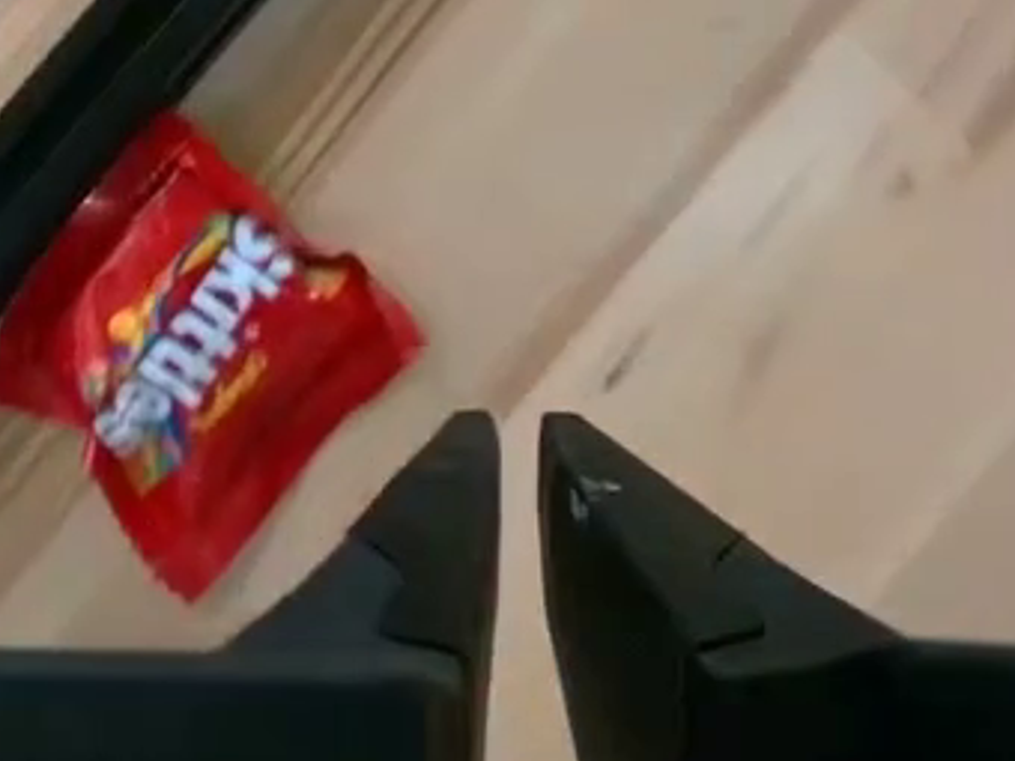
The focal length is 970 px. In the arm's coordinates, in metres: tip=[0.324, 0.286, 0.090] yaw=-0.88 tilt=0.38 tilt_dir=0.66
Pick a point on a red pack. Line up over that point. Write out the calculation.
Red pack: pixel (201, 341)
Going straight down, the gripper lands at: (479, 399)
Error right in the image ≈ -0.054 m
Error up in the image ≈ 0.013 m
Image right, in the arm's axes = (cos(yaw), sin(yaw)) = (cos(-0.88), sin(-0.88)) = (0.637, -0.771)
Image up, in the arm's axes = (-sin(yaw), cos(yaw)) = (0.771, 0.637)
Move = error right · image right + error up · image up = -0.054 · (0.637, -0.771) + 0.013 · (0.771, 0.637) = (-0.024, 0.050) m
Target = tip + move = (0.324, 0.286) + (-0.024, 0.050) = (0.300, 0.336) m
Length of the move = √((-0.024)² + 0.050²) = 0.055 m
Lined up already (within 0.02 m)? 0.055 ≥ 0.02, so no
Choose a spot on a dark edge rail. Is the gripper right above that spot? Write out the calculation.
Dark edge rail: pixel (126, 61)
Going straight down, the gripper lands at: (479, 399)
Error right in the image ≈ -0.070 m
Error up in the image ≈ 0.067 m
Image right, in the arm's axes = (cos(yaw), sin(yaw)) = (cos(-0.88), sin(-0.88)) = (0.637, -0.771)
Image up, in the arm's axes = (-sin(yaw), cos(yaw)) = (0.771, 0.637)
Move = error right · image right + error up · image up = -0.070 · (0.637, -0.771) + 0.067 · (0.771, 0.637) = (0.007, 0.097) m
Target = tip + move = (0.324, 0.286) + (0.007, 0.097) = (0.331, 0.383) m
Length of the move = √(0.007² + 0.097²) = 0.097 m
Lined up (within 0.02 m)? 0.097 ≥ 0.02, so no
